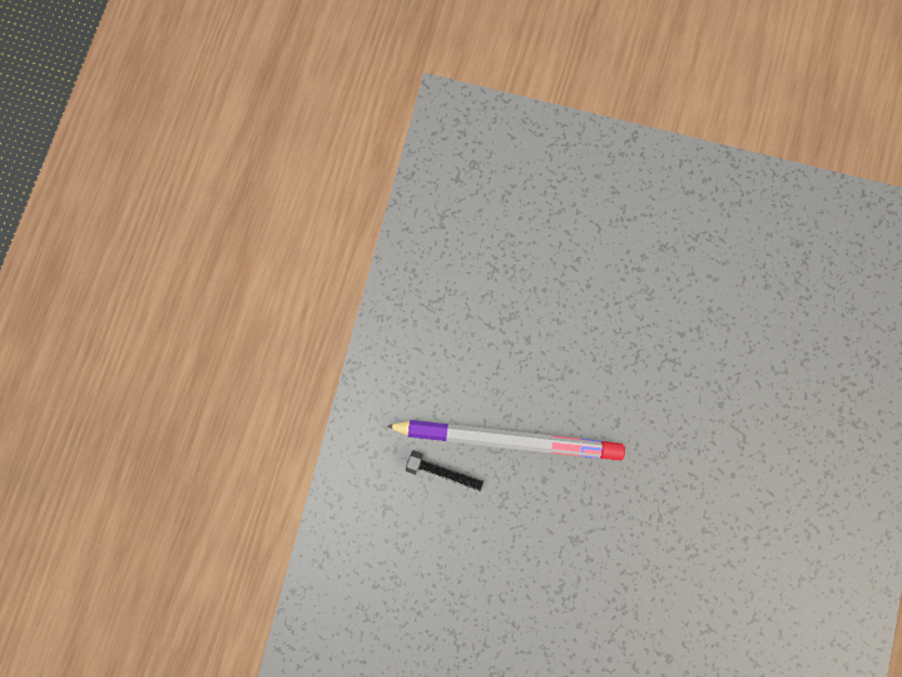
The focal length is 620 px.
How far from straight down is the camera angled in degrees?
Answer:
6
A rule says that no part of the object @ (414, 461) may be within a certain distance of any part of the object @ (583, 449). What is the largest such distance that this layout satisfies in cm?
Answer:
0.6
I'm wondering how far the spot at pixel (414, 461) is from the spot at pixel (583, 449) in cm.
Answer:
8.0
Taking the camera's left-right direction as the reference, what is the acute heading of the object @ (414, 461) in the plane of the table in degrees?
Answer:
19
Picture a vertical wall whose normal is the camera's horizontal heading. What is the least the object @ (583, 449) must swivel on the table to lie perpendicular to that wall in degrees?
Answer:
83
